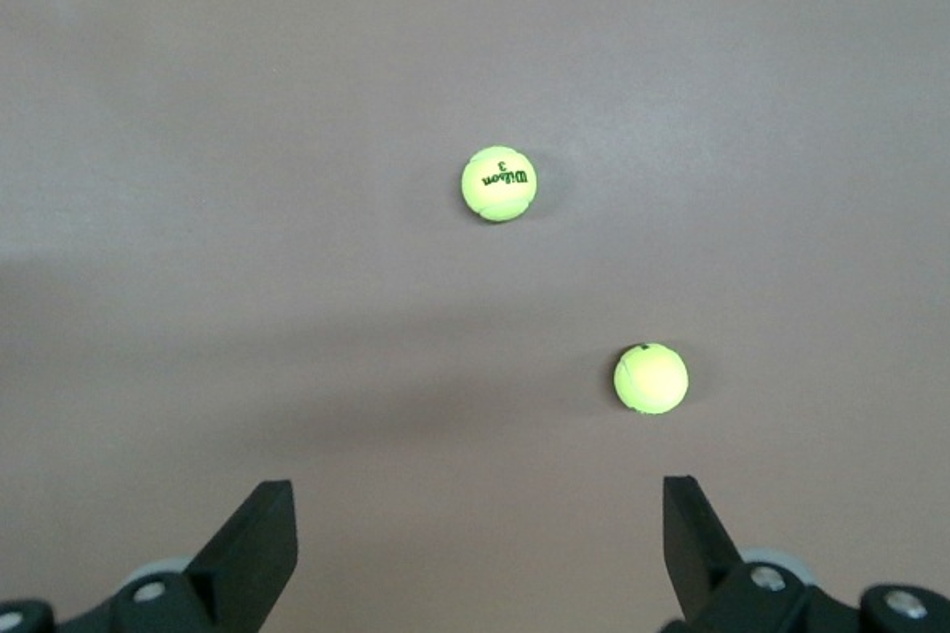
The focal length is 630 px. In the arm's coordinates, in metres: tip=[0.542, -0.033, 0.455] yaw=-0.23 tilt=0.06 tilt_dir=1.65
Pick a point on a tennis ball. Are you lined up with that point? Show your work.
Tennis ball: pixel (501, 181)
Spot straight below the gripper: (514, 293)
Error right in the picture ≈ -0.009 m
Error up in the picture ≈ 0.107 m
Picture right, in the arm's axes = (cos(yaw), sin(yaw)) = (cos(-0.23), sin(-0.23)) = (0.974, -0.228)
Picture up, in the arm's axes = (-sin(yaw), cos(yaw)) = (0.228, 0.974)
Move = error right * picture right + error up * picture up = -0.009 * (0.974, -0.228) + 0.107 * (0.228, 0.974) = (0.016, 0.106) m
Goal = tip + move = (0.542, -0.033) + (0.016, 0.106) = (0.558, 0.073) m
Distance to move = sqrt(0.016^2 + 0.106^2) = 0.107 m
Lined up (within 0.02 m)? 0.107 >= 0.02, so no
